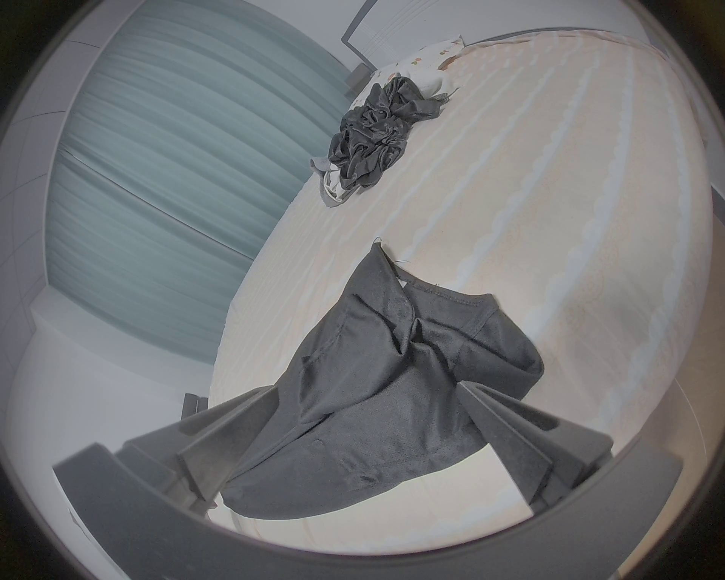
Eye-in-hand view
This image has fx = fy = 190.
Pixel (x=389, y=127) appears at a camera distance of 35 centimetres.
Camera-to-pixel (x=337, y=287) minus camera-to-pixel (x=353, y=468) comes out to 16 centimetres.
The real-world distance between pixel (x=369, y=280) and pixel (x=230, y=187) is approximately 158 centimetres.
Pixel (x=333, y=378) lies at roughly 20 centimetres from the camera.
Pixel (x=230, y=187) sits 120 centimetres from the camera.
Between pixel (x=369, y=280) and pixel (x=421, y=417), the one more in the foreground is pixel (x=421, y=417).
